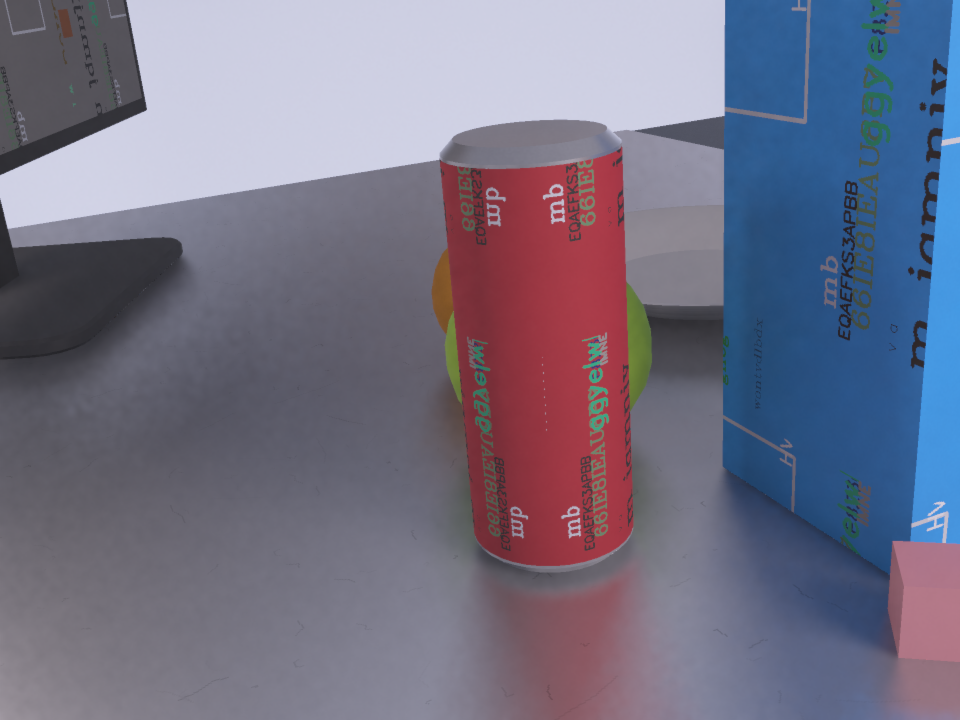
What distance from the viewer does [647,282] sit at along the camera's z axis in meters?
0.59

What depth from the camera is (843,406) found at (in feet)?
1.04

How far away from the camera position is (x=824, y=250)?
12.23 inches

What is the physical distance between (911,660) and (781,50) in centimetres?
17.5

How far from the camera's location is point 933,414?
0.29m

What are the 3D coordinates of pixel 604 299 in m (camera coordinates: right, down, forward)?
(0.036, -0.017, 0.302)

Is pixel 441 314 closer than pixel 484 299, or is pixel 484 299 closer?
pixel 484 299

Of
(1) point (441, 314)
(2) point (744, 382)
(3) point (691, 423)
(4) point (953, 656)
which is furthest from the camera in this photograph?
(1) point (441, 314)

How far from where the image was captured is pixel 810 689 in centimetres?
27.2

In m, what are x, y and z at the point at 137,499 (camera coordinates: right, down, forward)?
(-0.131, 0.053, 0.401)

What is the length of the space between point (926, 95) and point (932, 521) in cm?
12.2

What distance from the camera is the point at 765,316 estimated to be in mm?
344

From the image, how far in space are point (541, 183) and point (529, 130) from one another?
3.2 cm

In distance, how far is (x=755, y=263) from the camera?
34.3 centimetres

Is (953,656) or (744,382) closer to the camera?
(953,656)

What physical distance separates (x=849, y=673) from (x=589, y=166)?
0.496 feet

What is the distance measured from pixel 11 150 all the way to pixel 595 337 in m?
0.51

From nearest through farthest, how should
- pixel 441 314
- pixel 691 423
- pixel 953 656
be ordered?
pixel 953 656, pixel 691 423, pixel 441 314

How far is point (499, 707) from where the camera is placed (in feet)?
0.90

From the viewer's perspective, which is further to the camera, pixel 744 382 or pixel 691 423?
pixel 691 423

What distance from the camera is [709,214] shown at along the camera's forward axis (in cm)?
66.7

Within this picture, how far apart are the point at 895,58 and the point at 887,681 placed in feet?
0.53

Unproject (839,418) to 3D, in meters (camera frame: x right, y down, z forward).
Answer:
(0.110, 0.018, 0.321)
